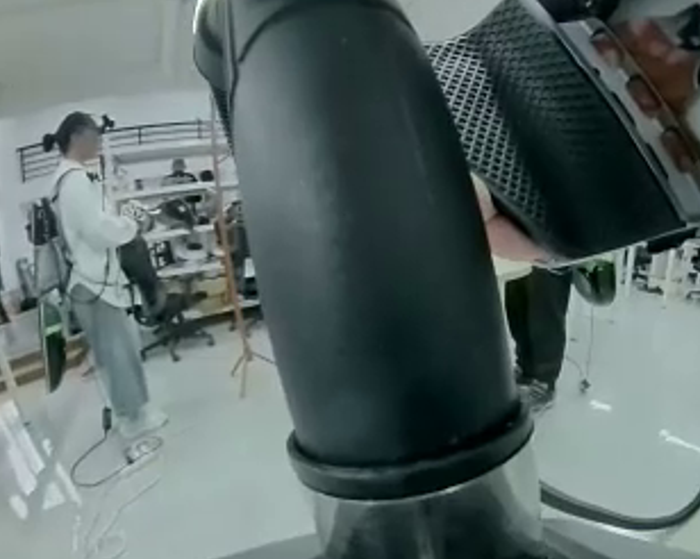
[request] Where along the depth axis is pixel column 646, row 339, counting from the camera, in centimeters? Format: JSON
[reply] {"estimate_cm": 205.5}
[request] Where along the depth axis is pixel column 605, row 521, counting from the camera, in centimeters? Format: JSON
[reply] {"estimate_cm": 71.4}
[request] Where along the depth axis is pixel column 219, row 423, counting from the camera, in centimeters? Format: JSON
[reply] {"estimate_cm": 171.9}
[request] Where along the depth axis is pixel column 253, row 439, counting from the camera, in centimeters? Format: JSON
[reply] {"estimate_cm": 153.9}
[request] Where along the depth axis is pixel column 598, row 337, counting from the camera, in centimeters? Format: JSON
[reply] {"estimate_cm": 220.6}
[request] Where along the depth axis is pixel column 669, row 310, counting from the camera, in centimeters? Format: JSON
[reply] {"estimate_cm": 274.4}
